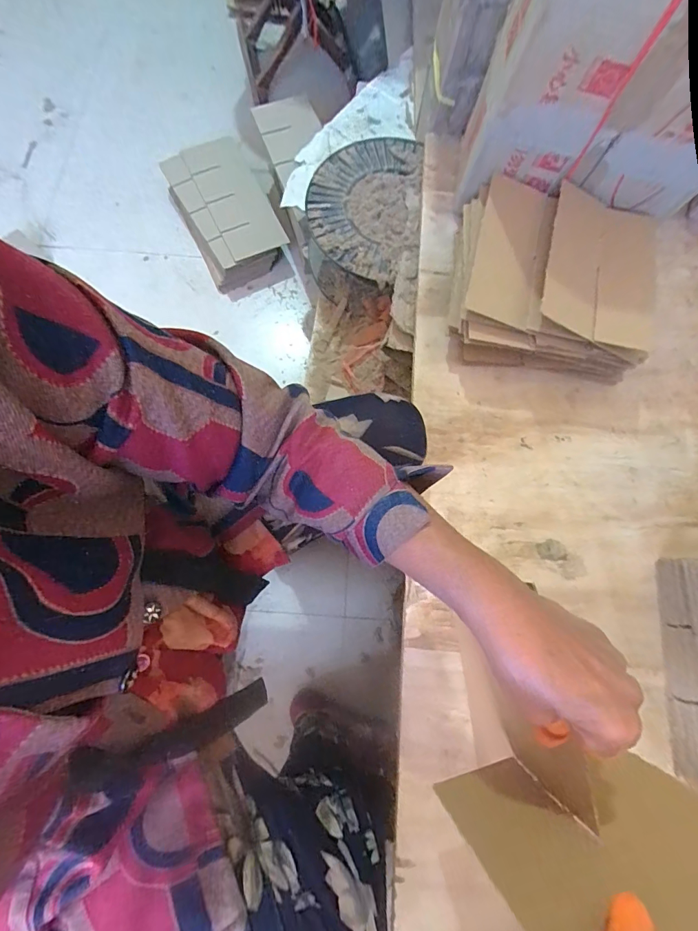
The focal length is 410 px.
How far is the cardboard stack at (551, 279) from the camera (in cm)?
52.0
